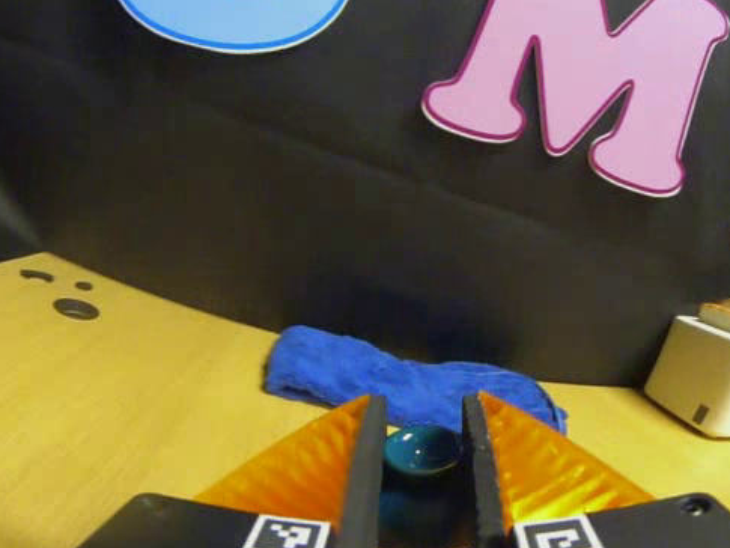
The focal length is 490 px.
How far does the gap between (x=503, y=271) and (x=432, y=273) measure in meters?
0.087

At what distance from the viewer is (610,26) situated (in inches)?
17.31

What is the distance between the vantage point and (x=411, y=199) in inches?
20.91

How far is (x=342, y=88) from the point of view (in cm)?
47.9

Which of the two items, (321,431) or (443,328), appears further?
(443,328)

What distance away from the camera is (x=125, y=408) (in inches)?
13.96

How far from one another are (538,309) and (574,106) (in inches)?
11.53

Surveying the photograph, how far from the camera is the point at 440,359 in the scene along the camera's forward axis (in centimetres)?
62.4

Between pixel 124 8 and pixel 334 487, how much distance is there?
1.814 ft

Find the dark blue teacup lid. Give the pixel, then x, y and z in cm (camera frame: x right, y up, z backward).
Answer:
[423,450], at (1.5, -5.8, -12.9)

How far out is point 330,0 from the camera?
1.423 feet

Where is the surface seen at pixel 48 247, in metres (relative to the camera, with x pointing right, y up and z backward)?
(-0.462, 0.016, -0.595)

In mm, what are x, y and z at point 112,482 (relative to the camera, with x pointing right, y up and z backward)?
(-168, -165, -259)

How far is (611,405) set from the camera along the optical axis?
612 mm

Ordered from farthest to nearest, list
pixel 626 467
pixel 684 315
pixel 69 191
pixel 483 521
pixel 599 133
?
pixel 684 315
pixel 69 191
pixel 599 133
pixel 626 467
pixel 483 521

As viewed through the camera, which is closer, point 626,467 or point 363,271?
point 626,467

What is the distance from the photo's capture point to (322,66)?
0.469 meters

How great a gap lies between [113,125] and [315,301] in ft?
1.137
